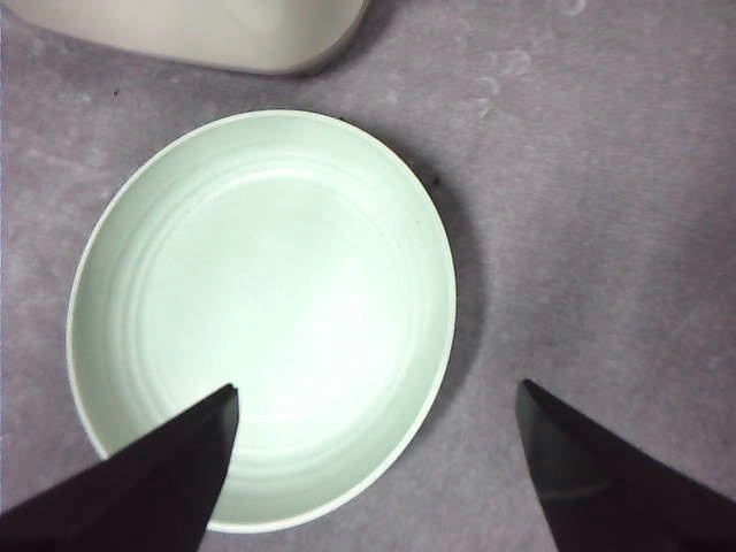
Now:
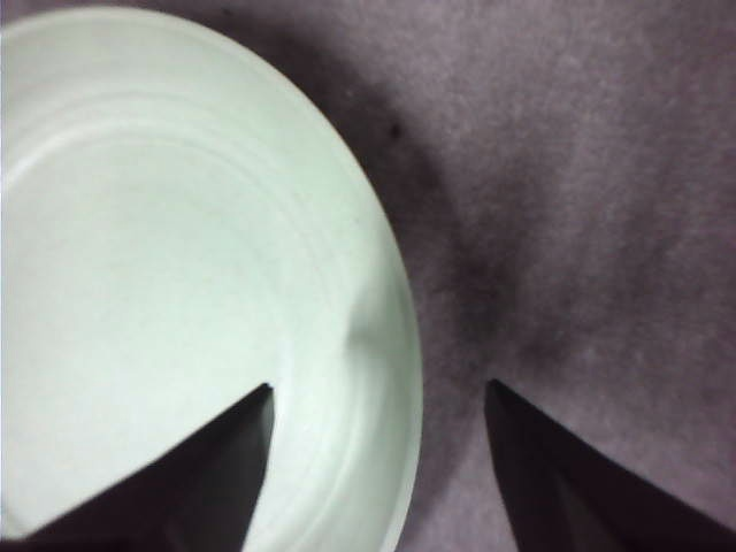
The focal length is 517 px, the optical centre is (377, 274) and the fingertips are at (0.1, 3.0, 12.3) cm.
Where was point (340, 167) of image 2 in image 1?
[413, 190]
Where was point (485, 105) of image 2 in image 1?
[486, 169]
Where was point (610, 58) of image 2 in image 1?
[550, 146]
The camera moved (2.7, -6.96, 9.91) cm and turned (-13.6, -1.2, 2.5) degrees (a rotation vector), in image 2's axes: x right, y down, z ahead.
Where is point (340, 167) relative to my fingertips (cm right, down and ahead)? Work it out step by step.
Match in image 1: (413, 190)
Lens distortion: small
Without the rotation = (413, 190) rotated by (13.6, 1.2, -2.5) degrees = (420, 54)
Shift in y = 54 - 167 = -113 px
Pixels from centre = 54 - 274 = -220 px
Depth = (focal length * move down - pixels from centre * move ahead) / shift = (517 * (-6.96) - (-220) * 9.91) / (-113) = (-3598.32 - (-2180.2)) / (-113) = -1418.12 / (-113) = 12.5 cm
Right of the camera = (x - centre x) * depth / focal length = (340 - 377) * 12.5 / 517 = -0.9 cm
Down from the camera = (y - centre y) * depth / focal length = (167 - 274) * 12.5 / 517 = -2.6 cm
From the fingertips = (right, down, depth) - fingertips = (-0.9, -2.6, 12.5) - (0.1, 3.0, 12.3) = (-1.0, -5.6, 0.2) cm
Is that point where the fingertips would close? no
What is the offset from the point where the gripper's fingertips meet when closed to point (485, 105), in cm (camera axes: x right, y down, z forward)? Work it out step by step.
Match in image 1: (486, 169)
Lens distortion: small
Without the rotation = (486, 169) rotated by (13.6, 1.2, -2.5) degrees = (499, 26)
Shift in y = 26 - 105 = -79 px
Pixels from centre = 26 - 274 = -248 px
Depth = (focal length * move down - pixels from centre * move ahead) / shift = (517 * (-6.96) - (-248) * 9.91) / (-79) = (-3598.32 - (-2457.68)) / (-79) = -1140.64 / (-79) = 14.4 cm
Right of the camera = (x - centre x) * depth / focal length = (485 - 377) * 14.4 / 517 = 3.0 cm
Down from the camera = (y - centre y) * depth / focal length = (105 - 274) * 14.4 / 517 = -4.7 cm
From the fingertips = (right, down, depth) - fingertips = (3.0, -4.7, 14.4) - (0.1, 3.0, 12.3) = (2.9, -7.7, 2.1) cm
Is that point where the fingertips would close? no
